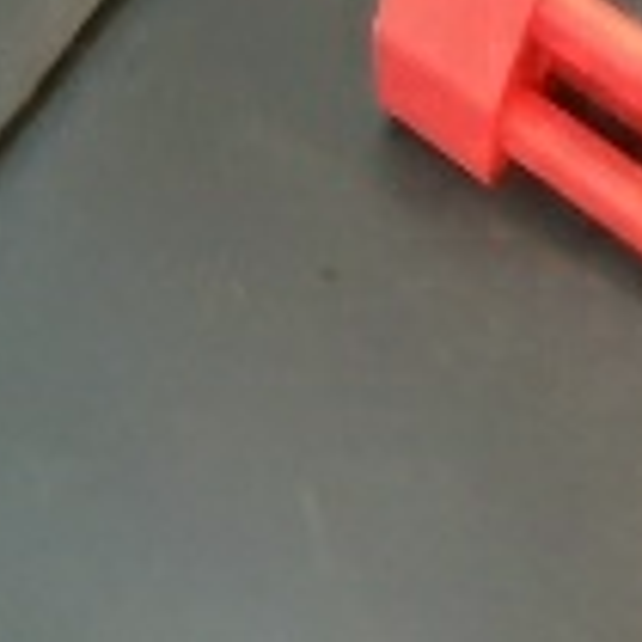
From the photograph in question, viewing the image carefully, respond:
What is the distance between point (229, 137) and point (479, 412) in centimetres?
10.4

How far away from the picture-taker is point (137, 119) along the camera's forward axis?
0.303 metres

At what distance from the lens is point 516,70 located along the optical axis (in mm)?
245

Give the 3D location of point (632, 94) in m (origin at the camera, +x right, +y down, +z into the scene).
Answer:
(0.078, -0.043, 0.231)

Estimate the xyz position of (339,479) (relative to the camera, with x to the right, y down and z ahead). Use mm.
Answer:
(5, 29, 242)

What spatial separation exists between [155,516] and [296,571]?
38 mm

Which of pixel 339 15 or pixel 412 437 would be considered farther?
pixel 339 15

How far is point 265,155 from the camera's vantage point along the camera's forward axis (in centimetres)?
28.9

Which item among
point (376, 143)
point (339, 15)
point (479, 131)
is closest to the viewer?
point (479, 131)

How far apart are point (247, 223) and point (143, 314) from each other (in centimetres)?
3.4

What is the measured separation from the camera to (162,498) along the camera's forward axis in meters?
0.249

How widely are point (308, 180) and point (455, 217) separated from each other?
44 mm

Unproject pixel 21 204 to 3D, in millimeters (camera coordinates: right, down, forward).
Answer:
(-87, -26, 296)

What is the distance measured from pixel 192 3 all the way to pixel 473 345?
0.449 feet

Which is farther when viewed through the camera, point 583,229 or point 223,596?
point 583,229

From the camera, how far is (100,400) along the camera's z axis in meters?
0.264

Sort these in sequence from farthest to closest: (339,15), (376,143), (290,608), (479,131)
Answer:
1. (339,15)
2. (376,143)
3. (479,131)
4. (290,608)

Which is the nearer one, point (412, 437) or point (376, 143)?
point (412, 437)

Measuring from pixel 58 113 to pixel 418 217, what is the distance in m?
0.118

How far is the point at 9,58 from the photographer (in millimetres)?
301

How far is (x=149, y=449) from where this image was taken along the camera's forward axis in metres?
0.255

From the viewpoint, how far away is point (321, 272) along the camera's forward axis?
0.269 meters

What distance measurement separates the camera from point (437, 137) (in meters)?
0.267
